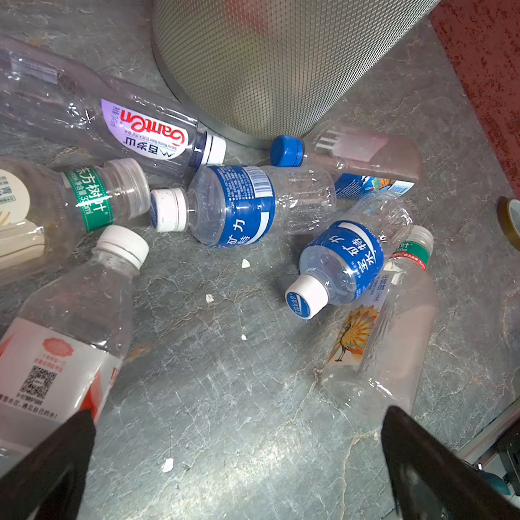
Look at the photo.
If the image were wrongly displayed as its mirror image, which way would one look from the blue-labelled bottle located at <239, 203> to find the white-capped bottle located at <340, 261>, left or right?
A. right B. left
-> B.
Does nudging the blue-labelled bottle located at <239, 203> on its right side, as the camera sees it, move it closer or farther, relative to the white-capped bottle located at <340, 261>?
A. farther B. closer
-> A.
